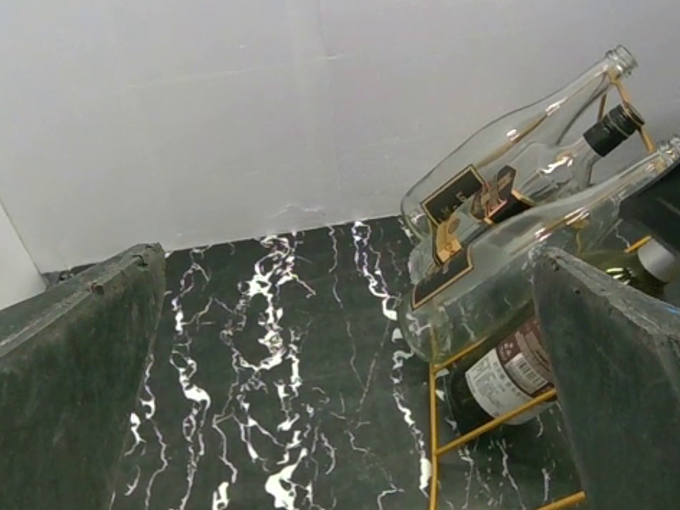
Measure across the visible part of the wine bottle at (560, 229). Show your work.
Physical size ~ 29.4 cm
Endpoints: (411, 345), (679, 139)
Apparent size = sqrt((679 - 411)**2 + (345 - 139)**2) = 338 px
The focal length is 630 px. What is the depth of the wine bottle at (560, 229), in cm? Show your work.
Distance = focal length * physical size / apparent size = 630 * 29.4 / 338 = 54.8 cm
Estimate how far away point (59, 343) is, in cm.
9.8
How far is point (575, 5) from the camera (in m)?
0.709
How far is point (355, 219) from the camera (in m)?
0.828
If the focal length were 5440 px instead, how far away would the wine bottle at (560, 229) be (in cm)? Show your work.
Distance = focal length * physical size / apparent size = 5440 * 29.4 / 338 = 473.2 cm
